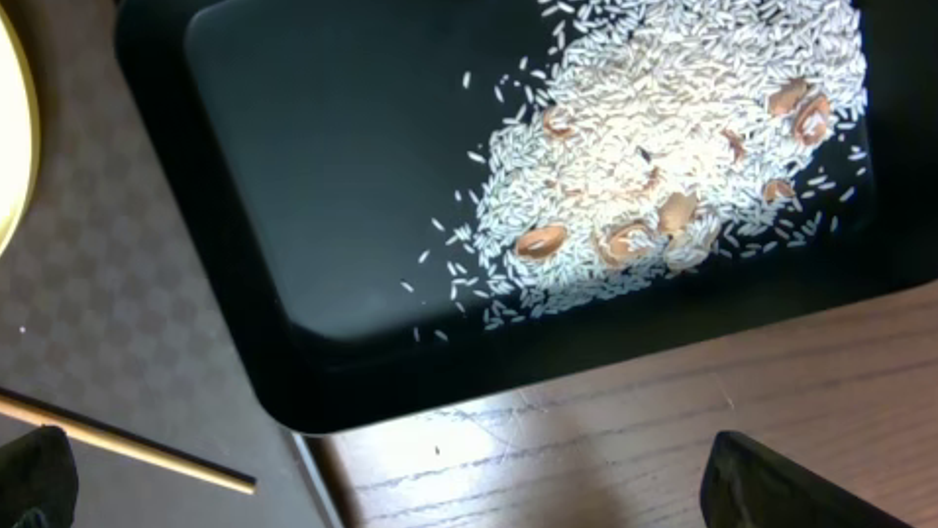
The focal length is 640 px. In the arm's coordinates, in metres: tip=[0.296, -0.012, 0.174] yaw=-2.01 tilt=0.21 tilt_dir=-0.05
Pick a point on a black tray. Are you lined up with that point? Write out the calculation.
Black tray: at (297, 50)
Spot straight below the gripper: (417, 234)
Gap right in the image ≈ -0.050 m
Gap up in the image ≈ 0.076 m
Image right, in the arm's axes = (cos(yaw), sin(yaw)) = (cos(-2.01), sin(-2.01)) = (-0.425, -0.905)
Image up, in the arm's axes = (-sin(yaw), cos(yaw)) = (0.905, -0.425)
Move = gap right × image right + gap up × image up = -0.050 × (-0.425, -0.905) + 0.076 × (0.905, -0.425) = (0.090, 0.013) m
Goal = tip + move = (0.296, -0.012) + (0.090, 0.013) = (0.386, 0.001) m
Distance to move = √(0.090² + 0.013²) = 0.091 m
Lined up (within 0.02 m)? 0.091 ≥ 0.02, so no
